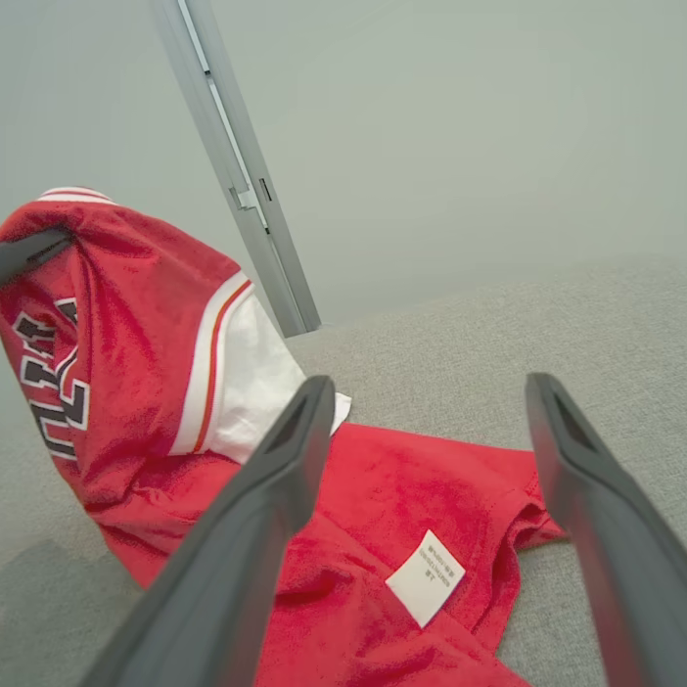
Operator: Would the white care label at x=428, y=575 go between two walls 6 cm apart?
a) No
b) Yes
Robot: b
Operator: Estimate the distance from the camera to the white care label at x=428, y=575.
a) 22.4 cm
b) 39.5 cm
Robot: a
